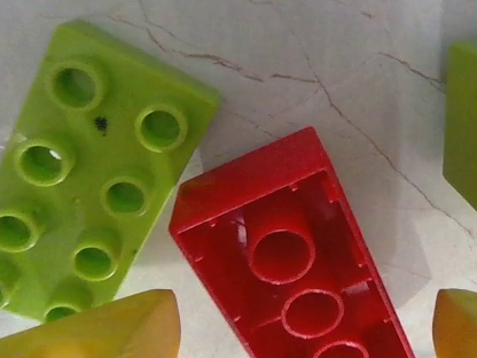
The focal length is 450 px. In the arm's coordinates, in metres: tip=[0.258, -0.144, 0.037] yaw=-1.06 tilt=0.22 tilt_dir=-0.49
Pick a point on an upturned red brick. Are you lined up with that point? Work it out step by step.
Upturned red brick: pixel (286, 251)
Spot straight below the gripper: (305, 312)
Error right in the image ≈ -0.003 m
Error up in the image ≈ 0.014 m
Image right, in the arm's axes = (cos(yaw), sin(yaw)) = (cos(-1.06), sin(-1.06)) = (0.489, -0.872)
Image up, in the arm's axes = (-sin(yaw), cos(yaw)) = (0.872, 0.489)
Move = error right × image right + error up × image up = -0.003 × (0.489, -0.872) + 0.014 × (0.872, 0.489) = (0.011, 0.009) m
Goal = tip + move = (0.258, -0.144) + (0.011, 0.009) = (0.269, -0.135) m
Length of the move = √(0.011² + 0.009²) = 0.014 m
Lined up (within 0.02 m)? 0.014 < 0.02, so yes
